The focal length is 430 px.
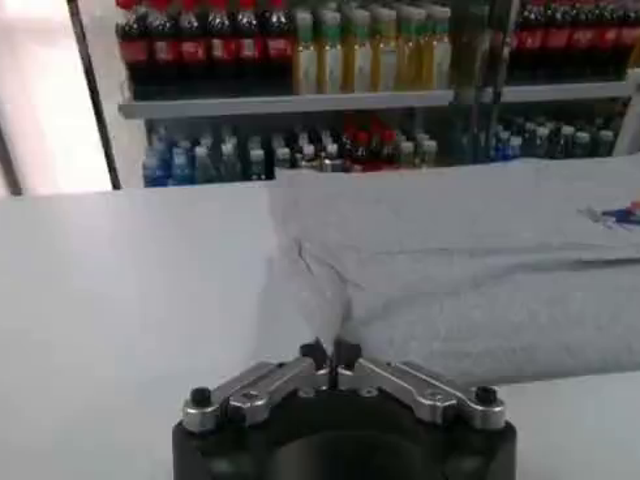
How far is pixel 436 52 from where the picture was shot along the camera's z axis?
1148mm

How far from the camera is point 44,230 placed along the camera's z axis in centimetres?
35.3

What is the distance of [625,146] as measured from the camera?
1149 mm

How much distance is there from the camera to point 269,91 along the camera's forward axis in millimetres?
1130

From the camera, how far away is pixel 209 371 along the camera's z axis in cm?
22.0

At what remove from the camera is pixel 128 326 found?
0.818ft

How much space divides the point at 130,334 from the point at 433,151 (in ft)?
3.79

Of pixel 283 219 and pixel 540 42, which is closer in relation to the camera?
pixel 283 219

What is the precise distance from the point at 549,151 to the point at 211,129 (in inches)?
40.61

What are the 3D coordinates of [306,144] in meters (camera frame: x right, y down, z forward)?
(-0.040, -0.280, 1.263)

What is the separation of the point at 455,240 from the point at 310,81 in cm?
91.5

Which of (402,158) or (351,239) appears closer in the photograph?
(351,239)

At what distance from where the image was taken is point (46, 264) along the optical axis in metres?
0.31

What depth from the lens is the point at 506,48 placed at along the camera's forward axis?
40.47 inches

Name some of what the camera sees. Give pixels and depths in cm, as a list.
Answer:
- cloth (511, 275): 28.4 cm

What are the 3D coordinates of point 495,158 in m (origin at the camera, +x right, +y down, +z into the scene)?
(0.521, -0.242, 1.296)

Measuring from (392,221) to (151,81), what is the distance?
0.96 m

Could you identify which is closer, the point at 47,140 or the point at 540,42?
the point at 540,42
